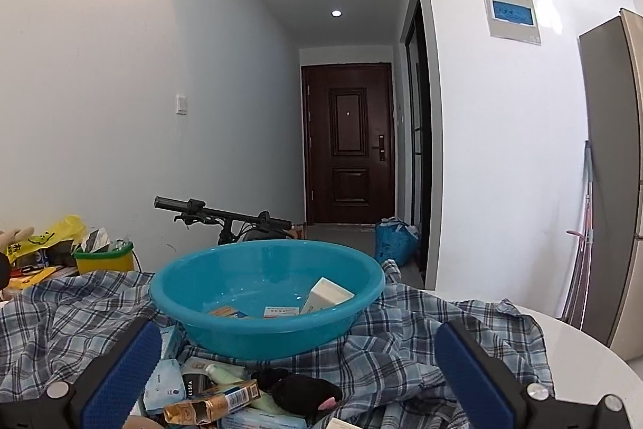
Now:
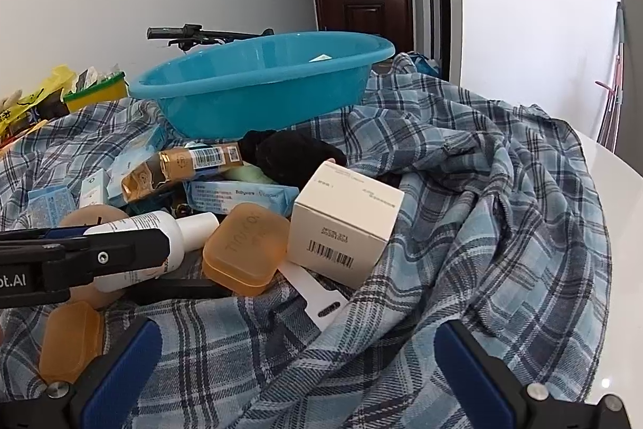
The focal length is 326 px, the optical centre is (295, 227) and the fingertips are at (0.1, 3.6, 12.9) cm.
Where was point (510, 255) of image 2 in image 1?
out of view
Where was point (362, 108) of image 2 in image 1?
[355, 338]
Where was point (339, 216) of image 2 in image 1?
out of view
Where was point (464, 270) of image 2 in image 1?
out of view
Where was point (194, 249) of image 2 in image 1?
out of view
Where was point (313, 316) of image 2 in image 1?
out of view
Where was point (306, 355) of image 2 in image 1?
out of view
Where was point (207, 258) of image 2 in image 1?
out of view
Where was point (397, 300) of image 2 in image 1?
out of view
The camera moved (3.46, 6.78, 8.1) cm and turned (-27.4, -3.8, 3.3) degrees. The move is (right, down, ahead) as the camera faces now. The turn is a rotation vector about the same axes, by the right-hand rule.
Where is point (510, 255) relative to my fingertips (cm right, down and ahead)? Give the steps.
Same point in image 1: out of view, so can't triangulate
Depth: about 18.7 cm
Right of the camera: about 14.7 cm
Down from the camera: about 1.9 cm
From the fingertips = (right, down, depth) - fingertips = (14.7, 1.9, 18.7) - (0.1, 3.6, 12.9) = (14.6, -1.7, 5.8) cm
Would closing now pinch that exact spot? no
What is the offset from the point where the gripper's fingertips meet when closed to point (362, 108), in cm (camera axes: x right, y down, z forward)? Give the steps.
Same point in image 1: (355, 338)
Lens distortion: too large to triangulate
Depth: about 32.9 cm
Right of the camera: about 7.3 cm
Down from the camera: about -12.8 cm
From the fingertips = (right, down, depth) - fingertips = (7.3, -12.8, 32.9) - (0.1, 3.6, 12.9) = (7.2, -16.4, 20.0) cm
Would closing now pinch that exact spot? no
